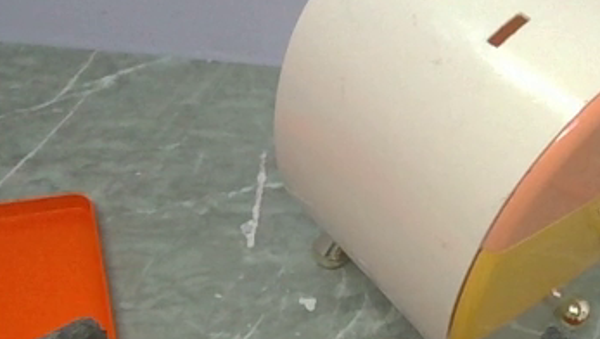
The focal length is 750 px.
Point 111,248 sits 55.0 cm from the camera.
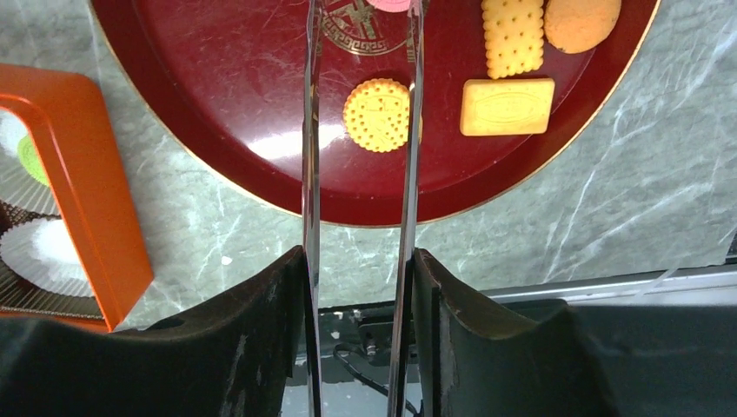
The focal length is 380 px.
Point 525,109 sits 23.9 cm from the camera.
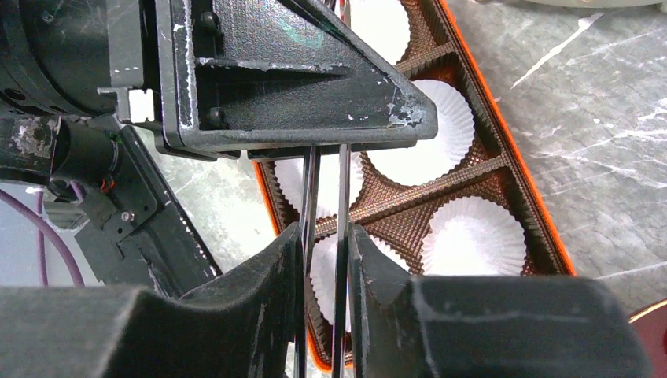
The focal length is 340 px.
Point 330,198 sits 31.2 cm from the camera.
